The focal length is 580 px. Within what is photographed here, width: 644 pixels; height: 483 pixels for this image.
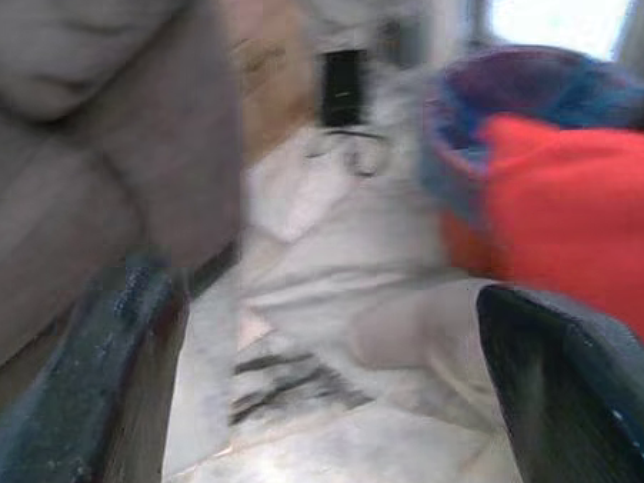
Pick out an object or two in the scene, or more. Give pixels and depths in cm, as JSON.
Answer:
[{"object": "pillow", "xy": [614, 210], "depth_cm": 37.2}]

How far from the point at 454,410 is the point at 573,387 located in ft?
2.503

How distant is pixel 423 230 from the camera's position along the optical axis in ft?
3.184

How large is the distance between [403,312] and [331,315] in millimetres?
137

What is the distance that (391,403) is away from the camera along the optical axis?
2.639 feet

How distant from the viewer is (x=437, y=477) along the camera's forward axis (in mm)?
738

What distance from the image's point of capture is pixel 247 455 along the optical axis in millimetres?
775

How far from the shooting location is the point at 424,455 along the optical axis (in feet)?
2.485

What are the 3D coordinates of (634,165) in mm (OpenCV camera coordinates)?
(187, -45, 361)

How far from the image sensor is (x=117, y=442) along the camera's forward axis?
0.060m

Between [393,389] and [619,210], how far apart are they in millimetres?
507

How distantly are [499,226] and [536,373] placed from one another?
0.386 meters

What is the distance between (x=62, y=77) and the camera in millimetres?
544

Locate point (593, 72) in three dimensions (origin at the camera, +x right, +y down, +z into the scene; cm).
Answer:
(35.1, -21.9, 78.2)

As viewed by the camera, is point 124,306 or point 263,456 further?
point 263,456

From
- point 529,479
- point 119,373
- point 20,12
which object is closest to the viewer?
point 119,373

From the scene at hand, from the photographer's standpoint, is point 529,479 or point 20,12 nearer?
point 529,479

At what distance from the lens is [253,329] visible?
891 mm
